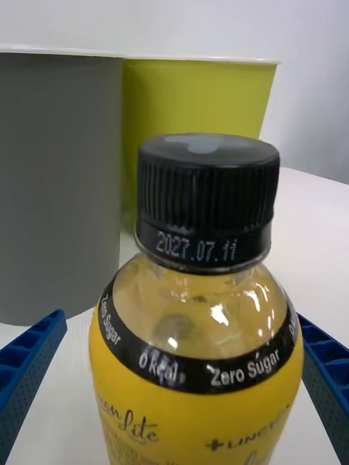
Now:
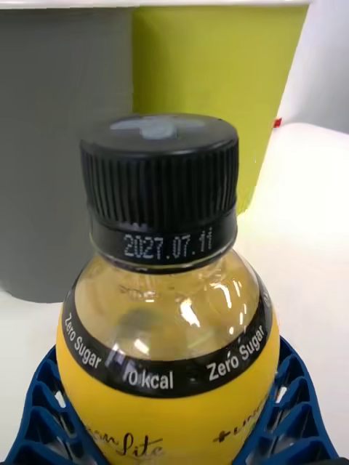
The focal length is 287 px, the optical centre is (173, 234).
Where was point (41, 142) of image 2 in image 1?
[35, 167]
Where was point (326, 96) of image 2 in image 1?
[305, 141]
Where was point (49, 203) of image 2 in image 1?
[39, 224]
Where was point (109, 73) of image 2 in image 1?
[101, 110]
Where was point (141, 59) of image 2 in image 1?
[132, 102]
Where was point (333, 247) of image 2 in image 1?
[313, 277]
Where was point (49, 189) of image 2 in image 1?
[40, 211]
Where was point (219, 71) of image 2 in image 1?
[201, 113]
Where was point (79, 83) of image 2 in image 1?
[74, 117]
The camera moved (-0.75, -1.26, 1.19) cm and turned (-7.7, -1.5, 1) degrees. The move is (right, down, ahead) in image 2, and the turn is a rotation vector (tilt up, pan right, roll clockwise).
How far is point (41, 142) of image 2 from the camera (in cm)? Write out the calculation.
Same point in image 1: (35, 167)
Lens distortion: small
Corrected for the turn = (35, 167) rotated by (7.7, 1.5, -1) degrees = (37, 128)
Disparity in y = 128 - 142 = -14 px
Pixels from centre = 128 - 234 = -106 px
Depth = (focal length * move down - pixels from centre * move ahead) / disparity = (287 * (-1.26) - (-106) * 1.19) / (-14) = (-361.62 - (-126.14)) / (-14) = -235.48 / (-14) = 16.8 cm
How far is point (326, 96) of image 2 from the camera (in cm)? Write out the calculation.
Same point in image 1: (305, 141)
Lens distortion: small
Corrected for the turn = (305, 141) rotated by (7.7, 1.5, -1) degrees = (320, 92)
Disparity in x = 320 - 326 = -6 px, too small to triangulate
Depth by eye ≈ 63.1 cm
